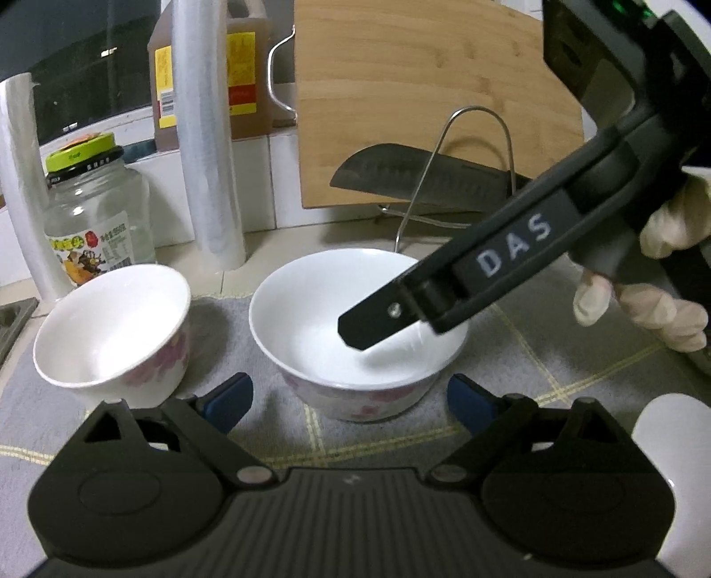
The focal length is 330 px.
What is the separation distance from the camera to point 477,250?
77 millimetres

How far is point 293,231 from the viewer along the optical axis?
0.359m

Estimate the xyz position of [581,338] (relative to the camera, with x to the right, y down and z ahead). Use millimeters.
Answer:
(181, 32, 214)

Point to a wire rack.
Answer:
[475, 108]

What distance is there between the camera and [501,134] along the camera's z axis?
0.927ft

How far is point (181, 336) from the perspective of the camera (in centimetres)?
15.4

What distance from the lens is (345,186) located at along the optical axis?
0.265 m

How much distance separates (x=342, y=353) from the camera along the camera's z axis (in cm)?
19.8

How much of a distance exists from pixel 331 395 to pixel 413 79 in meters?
0.274

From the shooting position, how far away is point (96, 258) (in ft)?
0.707

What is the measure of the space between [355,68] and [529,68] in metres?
0.209

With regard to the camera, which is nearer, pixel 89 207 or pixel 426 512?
pixel 426 512

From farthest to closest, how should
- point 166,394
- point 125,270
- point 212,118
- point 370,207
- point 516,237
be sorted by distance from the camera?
1. point 370,207
2. point 212,118
3. point 125,270
4. point 166,394
5. point 516,237

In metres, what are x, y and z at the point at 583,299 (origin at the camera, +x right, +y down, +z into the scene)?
(0.093, 0.001, 0.110)

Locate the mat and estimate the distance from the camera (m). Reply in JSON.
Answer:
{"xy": [511, 356], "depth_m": 0.202}

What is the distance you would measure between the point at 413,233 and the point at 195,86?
260mm

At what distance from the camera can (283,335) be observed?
0.587 feet

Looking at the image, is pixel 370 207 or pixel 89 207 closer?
pixel 89 207

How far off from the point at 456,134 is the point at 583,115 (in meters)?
0.313
